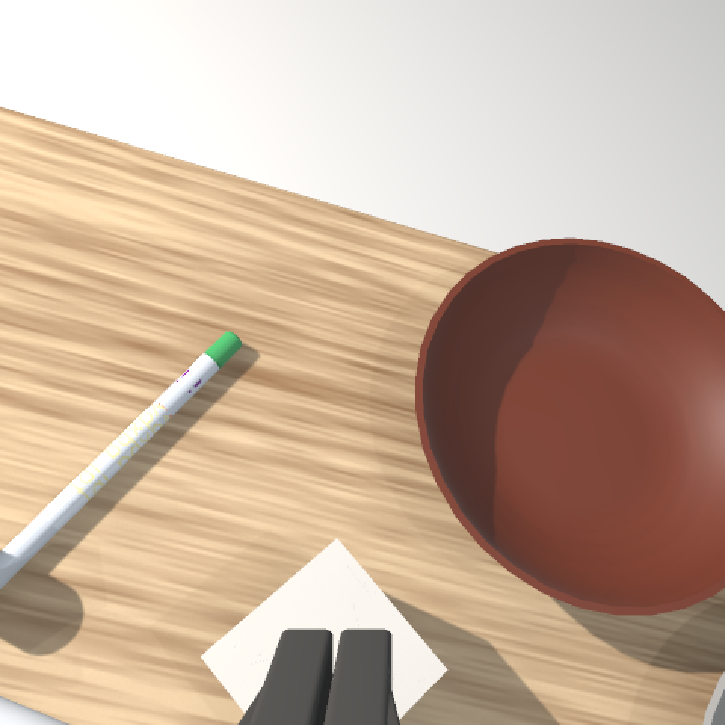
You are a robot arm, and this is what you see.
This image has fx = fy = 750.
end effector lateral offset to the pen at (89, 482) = Left 10.5cm.
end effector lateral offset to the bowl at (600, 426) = Right 9.7cm.
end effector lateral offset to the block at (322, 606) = Left 1.5cm.
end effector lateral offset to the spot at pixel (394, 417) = Right 0.6cm.
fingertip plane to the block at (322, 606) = 11.6cm.
